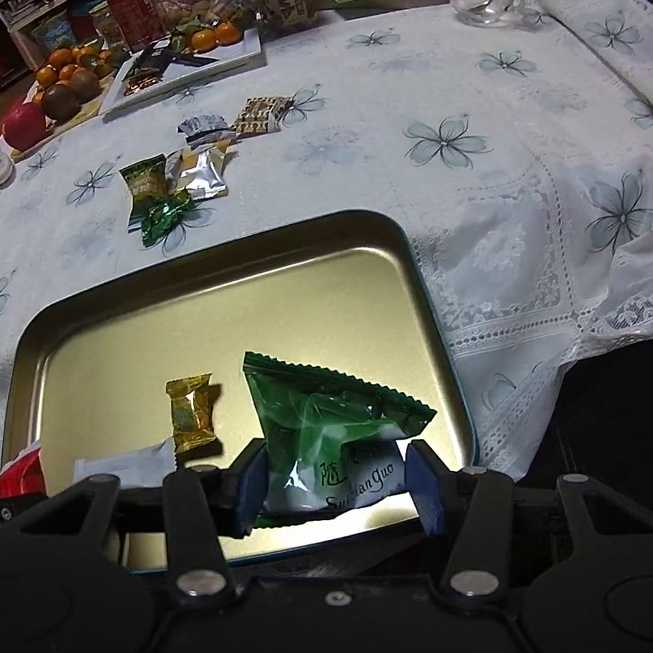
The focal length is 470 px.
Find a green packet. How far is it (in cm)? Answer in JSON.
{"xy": [329, 426], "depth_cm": 14.1}
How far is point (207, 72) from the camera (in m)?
0.549
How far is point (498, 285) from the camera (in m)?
0.301
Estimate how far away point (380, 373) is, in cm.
27.8
